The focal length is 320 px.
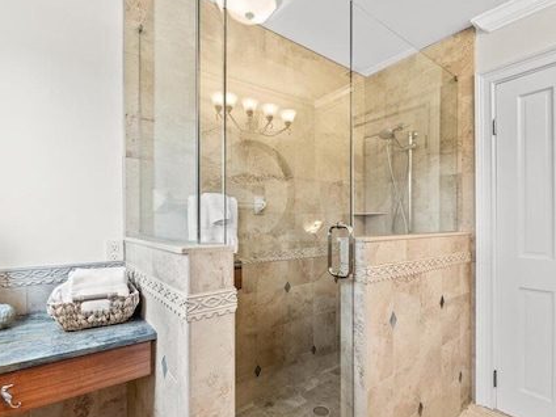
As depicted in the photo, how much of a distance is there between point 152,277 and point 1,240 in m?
0.71

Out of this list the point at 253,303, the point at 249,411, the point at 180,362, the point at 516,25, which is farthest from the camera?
the point at 516,25

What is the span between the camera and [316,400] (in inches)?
59.7

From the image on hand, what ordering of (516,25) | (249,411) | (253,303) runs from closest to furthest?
(249,411) < (253,303) < (516,25)

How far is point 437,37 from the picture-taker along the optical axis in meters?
2.34

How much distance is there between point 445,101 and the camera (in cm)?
232

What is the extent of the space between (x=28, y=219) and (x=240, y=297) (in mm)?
1003

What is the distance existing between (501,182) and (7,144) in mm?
2653

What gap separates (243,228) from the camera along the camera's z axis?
168 centimetres

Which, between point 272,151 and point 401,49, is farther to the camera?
point 401,49

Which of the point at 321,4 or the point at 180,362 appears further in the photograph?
the point at 321,4

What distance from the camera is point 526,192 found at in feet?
6.34

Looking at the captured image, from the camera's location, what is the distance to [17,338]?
105 centimetres

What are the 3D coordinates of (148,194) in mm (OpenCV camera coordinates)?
(-630, -61, 1535)

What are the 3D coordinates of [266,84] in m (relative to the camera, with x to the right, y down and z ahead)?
(-0.07, -0.74, 1.95)

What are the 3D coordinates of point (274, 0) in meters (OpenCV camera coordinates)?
(-0.02, -1.11, 1.78)

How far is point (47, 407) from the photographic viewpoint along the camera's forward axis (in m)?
1.34

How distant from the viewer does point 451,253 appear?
197 centimetres

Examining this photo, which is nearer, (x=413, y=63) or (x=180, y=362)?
(x=180, y=362)

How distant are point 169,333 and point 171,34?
1245mm

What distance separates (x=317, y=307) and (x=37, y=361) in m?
1.19

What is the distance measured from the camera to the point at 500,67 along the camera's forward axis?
2.05 meters

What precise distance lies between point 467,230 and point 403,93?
1.04m
